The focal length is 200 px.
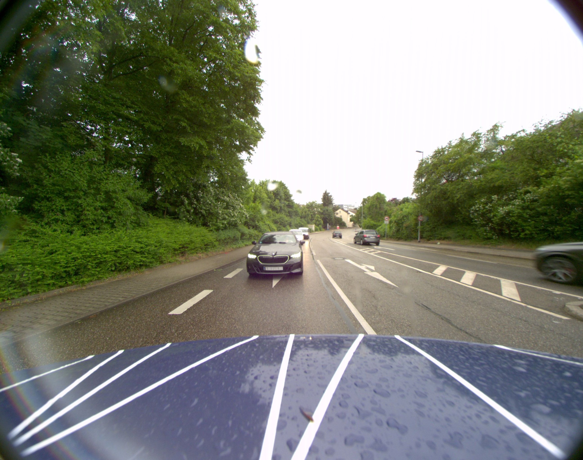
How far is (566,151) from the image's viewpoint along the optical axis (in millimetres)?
10822

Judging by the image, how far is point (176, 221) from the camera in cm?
1302

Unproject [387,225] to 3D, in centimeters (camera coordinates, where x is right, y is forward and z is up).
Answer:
(1633, 3513, 115)

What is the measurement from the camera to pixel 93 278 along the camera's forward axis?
18.0ft

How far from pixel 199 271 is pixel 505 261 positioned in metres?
14.8

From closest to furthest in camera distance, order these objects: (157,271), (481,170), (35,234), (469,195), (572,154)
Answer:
1. (35,234)
2. (157,271)
3. (572,154)
4. (481,170)
5. (469,195)

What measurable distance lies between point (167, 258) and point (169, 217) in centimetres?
586

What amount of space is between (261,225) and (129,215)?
16915 mm

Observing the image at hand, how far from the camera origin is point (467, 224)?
60.0 ft

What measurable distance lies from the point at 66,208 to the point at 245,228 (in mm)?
14953

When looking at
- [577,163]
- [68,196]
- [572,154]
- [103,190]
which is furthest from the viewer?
[572,154]

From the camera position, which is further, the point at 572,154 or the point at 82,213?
the point at 572,154

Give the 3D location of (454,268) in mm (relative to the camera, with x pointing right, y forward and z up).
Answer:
(6816, 8639, -1516)

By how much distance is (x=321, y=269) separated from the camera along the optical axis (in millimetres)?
8519

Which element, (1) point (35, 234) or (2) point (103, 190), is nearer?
(1) point (35, 234)

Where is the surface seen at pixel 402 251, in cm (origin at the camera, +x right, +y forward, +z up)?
(816, 1528, -143)

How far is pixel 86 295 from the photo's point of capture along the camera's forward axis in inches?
200

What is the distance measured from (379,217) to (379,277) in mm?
43631

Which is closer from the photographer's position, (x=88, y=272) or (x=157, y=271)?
(x=88, y=272)

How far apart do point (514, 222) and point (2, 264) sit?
21833 millimetres

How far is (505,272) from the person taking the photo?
792 centimetres

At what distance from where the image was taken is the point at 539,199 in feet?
37.3

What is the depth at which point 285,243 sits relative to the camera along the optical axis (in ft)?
29.1
